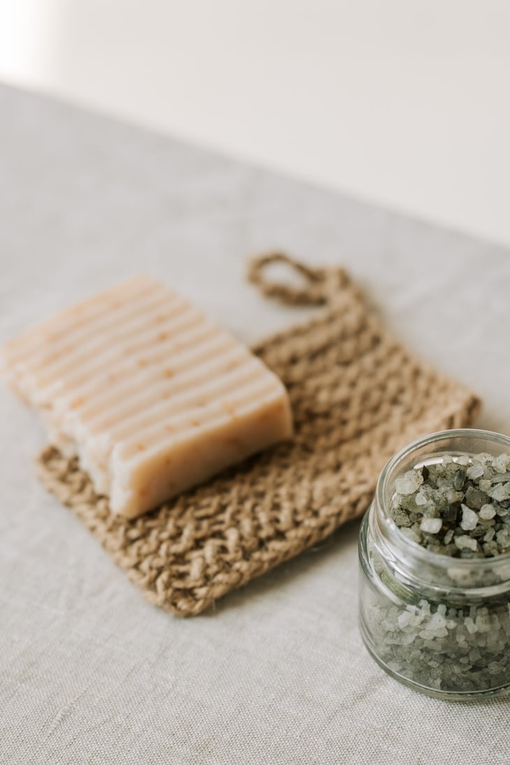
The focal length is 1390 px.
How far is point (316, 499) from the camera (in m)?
0.43
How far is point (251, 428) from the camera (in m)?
0.44
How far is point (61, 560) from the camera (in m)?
0.43
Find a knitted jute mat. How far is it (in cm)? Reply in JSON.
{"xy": [286, 476], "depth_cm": 44.2}
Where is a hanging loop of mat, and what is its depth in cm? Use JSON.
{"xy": [297, 294], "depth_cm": 51.0}
